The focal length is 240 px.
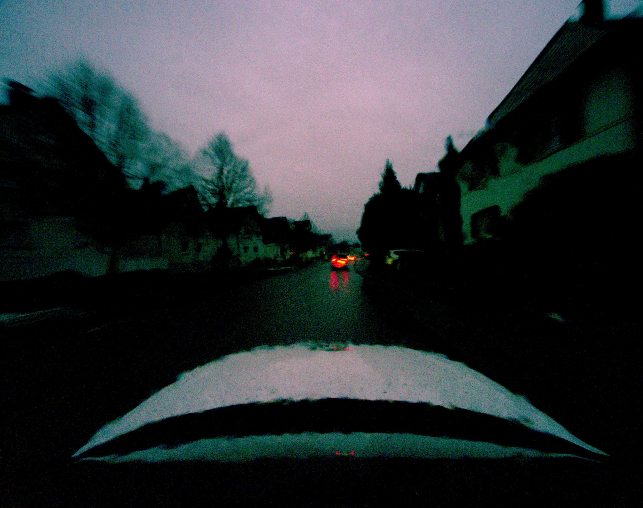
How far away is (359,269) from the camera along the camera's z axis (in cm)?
2247

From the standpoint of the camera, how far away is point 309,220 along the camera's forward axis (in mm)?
52997

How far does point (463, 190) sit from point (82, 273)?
22.7 m

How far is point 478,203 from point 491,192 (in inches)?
48.3

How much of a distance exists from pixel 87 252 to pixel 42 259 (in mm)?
4402

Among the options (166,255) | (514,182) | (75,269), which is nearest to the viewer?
(514,182)

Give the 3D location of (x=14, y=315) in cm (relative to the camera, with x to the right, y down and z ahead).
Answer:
(-836, 165, 645)

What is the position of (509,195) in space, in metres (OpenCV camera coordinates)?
(8.64, -2.67, 11.34)

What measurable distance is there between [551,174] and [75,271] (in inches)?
851

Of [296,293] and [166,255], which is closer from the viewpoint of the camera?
[296,293]

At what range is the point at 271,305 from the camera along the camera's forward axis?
23.8 feet

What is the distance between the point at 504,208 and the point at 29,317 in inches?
697

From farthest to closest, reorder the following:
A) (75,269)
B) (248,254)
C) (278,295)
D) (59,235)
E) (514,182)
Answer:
(248,254), (59,235), (75,269), (514,182), (278,295)

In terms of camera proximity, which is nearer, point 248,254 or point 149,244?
point 149,244

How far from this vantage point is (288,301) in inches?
307

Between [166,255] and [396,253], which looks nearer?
[396,253]

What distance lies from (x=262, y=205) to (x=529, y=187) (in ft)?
58.5

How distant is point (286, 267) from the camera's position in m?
32.6

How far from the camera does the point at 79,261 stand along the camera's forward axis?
42.7 feet

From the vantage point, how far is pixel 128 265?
53.2 feet

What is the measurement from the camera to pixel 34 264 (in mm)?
11010

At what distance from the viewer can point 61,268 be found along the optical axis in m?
12.1

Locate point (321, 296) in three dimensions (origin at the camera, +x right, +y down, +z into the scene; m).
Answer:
(-0.17, 1.50, 8.45)
